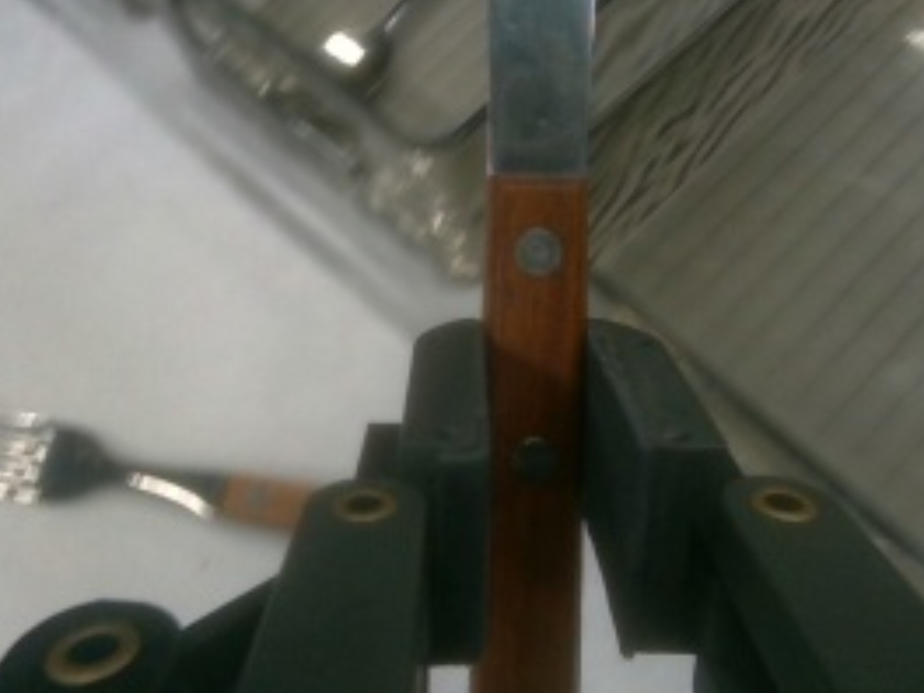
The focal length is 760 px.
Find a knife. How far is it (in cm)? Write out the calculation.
Position in the image: (540, 334)
Edges: (489, 328), (584, 330)
Span in the image = sqrt((584 - 489)^2 + (330 - 328)^2) = 95 px
Actual span ≈ 1.1 cm
Depth = focal length * actual span / span in the image = 760 * 1.1 / 95 = 8.8 cm
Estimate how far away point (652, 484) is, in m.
0.070
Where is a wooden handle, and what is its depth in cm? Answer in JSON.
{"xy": [523, 680], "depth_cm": 8.8}
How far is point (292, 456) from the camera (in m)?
0.228
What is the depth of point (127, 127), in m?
0.284
